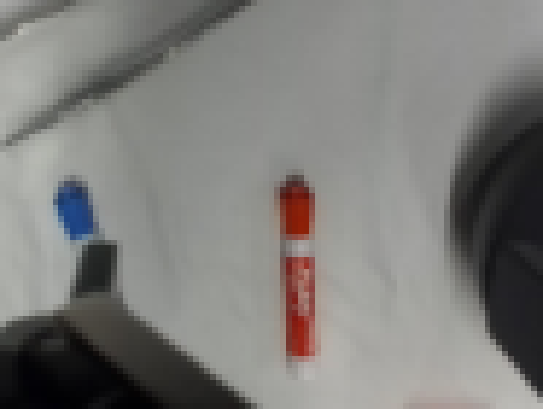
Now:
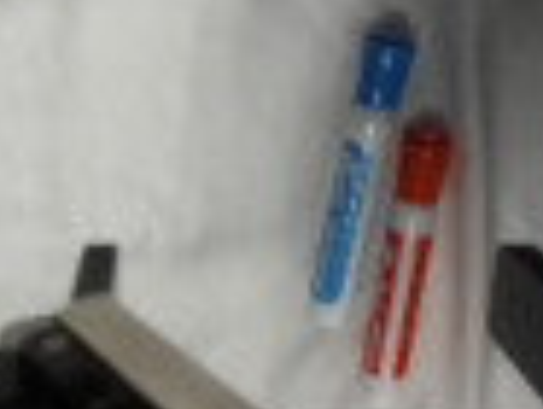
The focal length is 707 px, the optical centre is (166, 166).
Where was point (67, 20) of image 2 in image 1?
[82, 156]
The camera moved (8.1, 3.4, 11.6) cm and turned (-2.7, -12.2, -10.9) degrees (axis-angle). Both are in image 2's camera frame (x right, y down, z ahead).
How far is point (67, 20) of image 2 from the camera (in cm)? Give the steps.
Same point in image 1: (82, 156)
Lens distortion: small
Corrected for the turn = (82, 156) rotated by (2.7, 12.2, 10.9) degrees = (239, 121)
Parallax in x = 239 − 67 = 172 px
Pixels from centre = 239 − 166 = 73 px
Depth = (focal length × move right − pixels from centre × move ahead) ÷ parallax = (707 × 8.1 − 73 × 11.6) ÷ 172 = (5726.7 − 846.8) ÷ 172 = 4879.9 ÷ 172 = 28.4 cm
